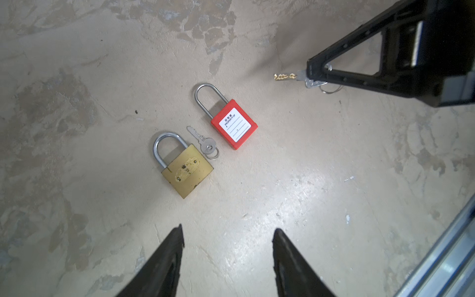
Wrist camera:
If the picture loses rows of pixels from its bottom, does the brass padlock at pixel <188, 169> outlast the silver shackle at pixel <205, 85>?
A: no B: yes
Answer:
A
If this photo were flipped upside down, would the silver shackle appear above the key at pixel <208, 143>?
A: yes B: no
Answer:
B
